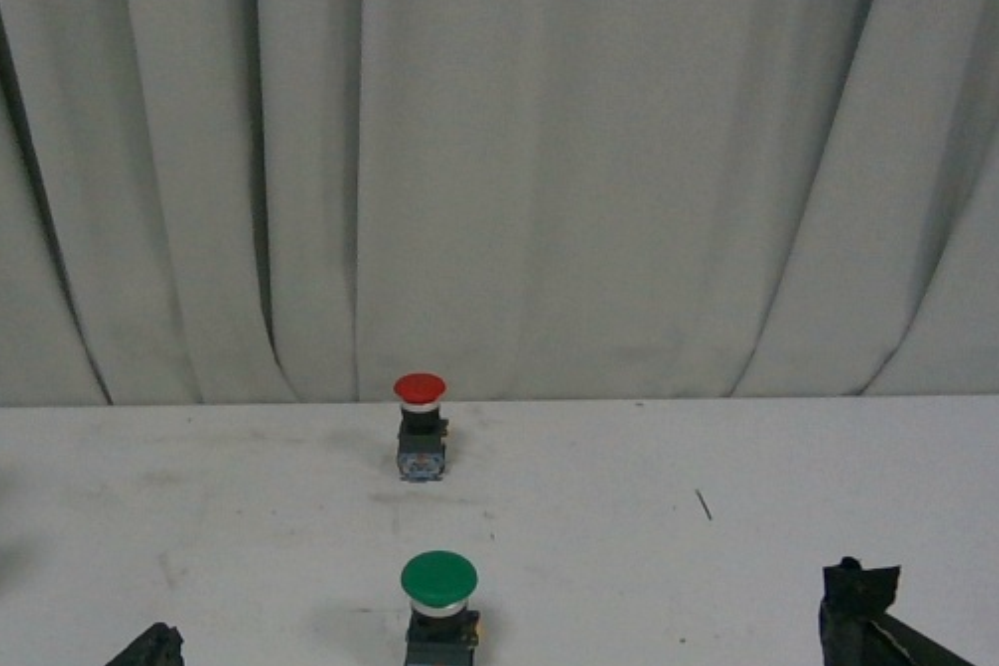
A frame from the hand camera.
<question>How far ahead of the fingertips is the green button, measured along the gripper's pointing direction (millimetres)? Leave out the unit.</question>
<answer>233</answer>
